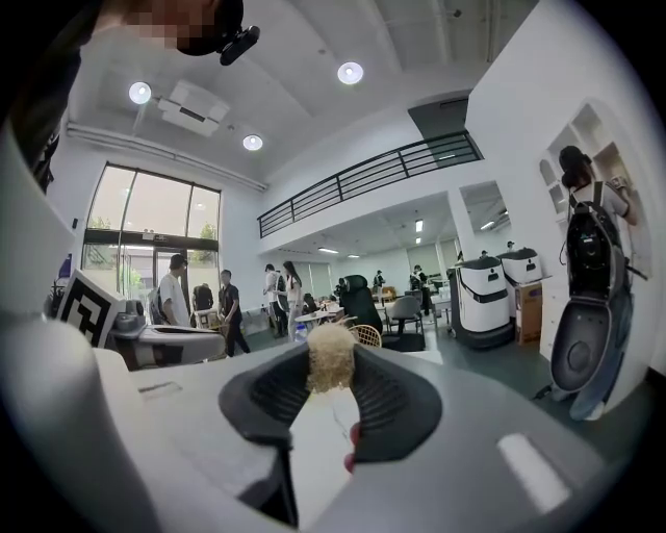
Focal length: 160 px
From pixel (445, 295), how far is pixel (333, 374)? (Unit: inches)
124.5
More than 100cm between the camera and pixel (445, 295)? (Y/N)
Y
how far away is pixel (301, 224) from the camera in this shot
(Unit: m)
3.899
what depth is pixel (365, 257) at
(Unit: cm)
673.4
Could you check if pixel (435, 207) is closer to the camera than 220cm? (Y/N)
N
